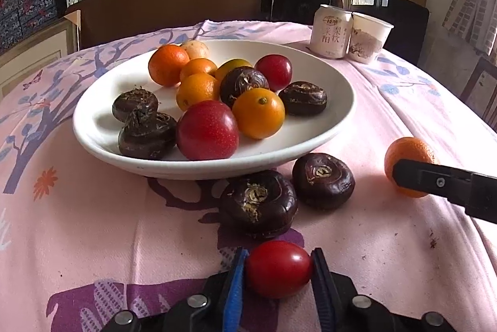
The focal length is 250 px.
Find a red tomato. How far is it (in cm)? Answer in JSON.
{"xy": [278, 268], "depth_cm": 10.4}
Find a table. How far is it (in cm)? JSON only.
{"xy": [401, 252], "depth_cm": 14.3}
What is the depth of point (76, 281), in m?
0.100
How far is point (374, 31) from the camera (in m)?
0.311
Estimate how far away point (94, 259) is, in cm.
11.2
